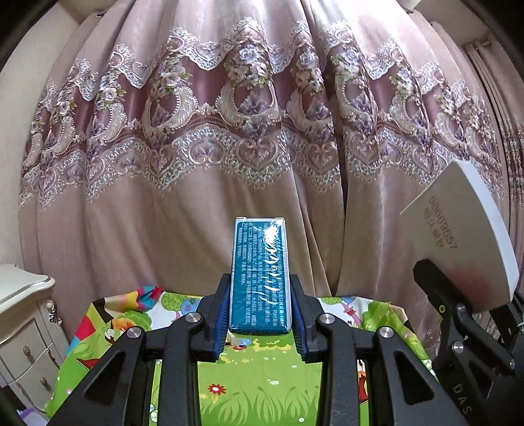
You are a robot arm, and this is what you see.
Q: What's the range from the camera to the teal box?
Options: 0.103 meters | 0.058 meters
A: 0.103 meters
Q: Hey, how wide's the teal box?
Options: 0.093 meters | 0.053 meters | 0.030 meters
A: 0.030 meters
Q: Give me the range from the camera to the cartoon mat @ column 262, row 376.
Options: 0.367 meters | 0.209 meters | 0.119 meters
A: 0.367 meters
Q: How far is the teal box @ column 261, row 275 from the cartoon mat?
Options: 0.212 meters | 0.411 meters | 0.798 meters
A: 0.411 meters
